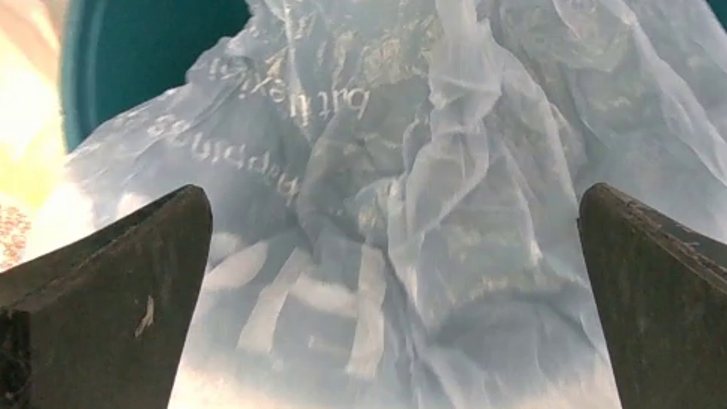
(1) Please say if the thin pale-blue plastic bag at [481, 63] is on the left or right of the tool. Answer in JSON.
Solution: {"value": "right"}
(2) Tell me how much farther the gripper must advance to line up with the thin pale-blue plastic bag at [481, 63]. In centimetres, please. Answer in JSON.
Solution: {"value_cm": 6.2}
